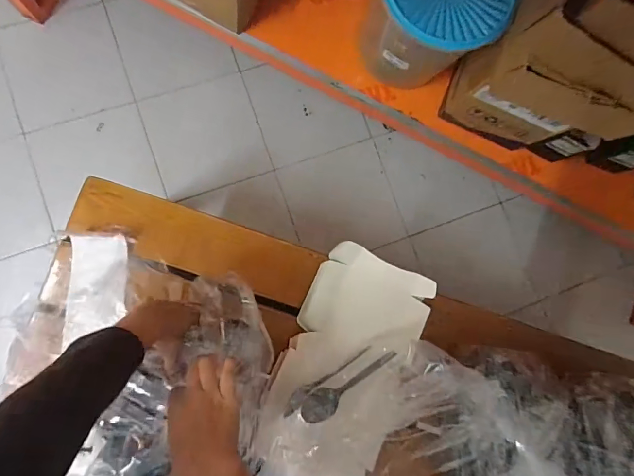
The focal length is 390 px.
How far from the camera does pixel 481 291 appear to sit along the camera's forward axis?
123.4cm

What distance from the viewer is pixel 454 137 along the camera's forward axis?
1106 mm

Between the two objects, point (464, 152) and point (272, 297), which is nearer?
point (272, 297)

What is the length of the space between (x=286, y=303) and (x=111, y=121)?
0.777m

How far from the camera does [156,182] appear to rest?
1014 mm

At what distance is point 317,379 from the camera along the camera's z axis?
1.898ft

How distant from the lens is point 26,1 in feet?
2.961

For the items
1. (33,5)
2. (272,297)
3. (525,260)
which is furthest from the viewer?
(525,260)

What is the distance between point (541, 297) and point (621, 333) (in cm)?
35.4

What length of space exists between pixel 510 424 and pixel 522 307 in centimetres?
78.3

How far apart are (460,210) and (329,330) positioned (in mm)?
739

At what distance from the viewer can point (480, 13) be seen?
0.720 meters

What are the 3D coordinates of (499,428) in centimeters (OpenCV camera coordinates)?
(22.6, 23.6, 53.4)

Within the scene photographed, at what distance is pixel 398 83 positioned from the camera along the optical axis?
3.213 feet

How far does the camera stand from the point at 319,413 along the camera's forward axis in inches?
22.25

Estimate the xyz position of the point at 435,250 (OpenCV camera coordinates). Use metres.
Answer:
(0.352, 0.033, 1.211)

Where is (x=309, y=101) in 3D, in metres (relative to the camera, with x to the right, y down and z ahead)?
(-0.025, -0.400, 1.096)

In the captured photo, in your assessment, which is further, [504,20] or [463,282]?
[463,282]

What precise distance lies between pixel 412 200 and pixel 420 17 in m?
0.556

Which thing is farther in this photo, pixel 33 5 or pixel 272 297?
pixel 33 5

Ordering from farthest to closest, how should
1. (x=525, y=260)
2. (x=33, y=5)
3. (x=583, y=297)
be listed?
(x=583, y=297) > (x=525, y=260) > (x=33, y=5)

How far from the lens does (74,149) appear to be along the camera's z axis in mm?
974

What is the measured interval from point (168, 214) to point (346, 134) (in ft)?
2.314
